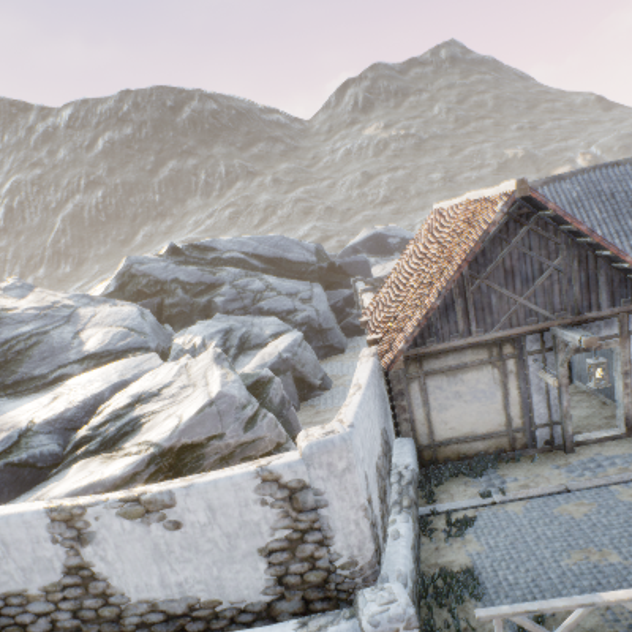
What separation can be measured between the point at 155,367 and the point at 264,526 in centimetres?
1057

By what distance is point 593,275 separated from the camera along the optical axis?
35.4 feet

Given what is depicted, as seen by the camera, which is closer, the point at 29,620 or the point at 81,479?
the point at 29,620

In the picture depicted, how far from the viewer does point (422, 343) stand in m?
11.1

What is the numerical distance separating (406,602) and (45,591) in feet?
17.9

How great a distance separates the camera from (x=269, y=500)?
681cm

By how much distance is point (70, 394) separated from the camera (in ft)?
48.0

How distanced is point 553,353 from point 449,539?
4.76 metres

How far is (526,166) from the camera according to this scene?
3174 inches

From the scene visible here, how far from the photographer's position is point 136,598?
280 inches

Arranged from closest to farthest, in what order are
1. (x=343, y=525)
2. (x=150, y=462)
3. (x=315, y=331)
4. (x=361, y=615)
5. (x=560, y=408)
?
1. (x=361, y=615)
2. (x=343, y=525)
3. (x=150, y=462)
4. (x=560, y=408)
5. (x=315, y=331)

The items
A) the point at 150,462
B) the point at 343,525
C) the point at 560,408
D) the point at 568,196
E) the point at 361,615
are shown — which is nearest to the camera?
the point at 361,615

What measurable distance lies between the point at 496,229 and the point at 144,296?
70.4ft

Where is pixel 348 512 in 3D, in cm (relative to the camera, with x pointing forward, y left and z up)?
(683, -45, -279)

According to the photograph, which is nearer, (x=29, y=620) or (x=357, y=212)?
(x=29, y=620)

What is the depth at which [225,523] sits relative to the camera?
690cm

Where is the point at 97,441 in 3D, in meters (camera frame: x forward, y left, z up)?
(11.94, 5.37, -3.11)

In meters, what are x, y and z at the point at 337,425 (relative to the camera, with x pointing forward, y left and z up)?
(7.12, -0.30, -1.60)

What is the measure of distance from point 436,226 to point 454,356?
5021 millimetres

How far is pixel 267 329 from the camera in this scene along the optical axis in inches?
875

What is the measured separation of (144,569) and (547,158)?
88.0 m

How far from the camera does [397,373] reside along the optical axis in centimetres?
1146
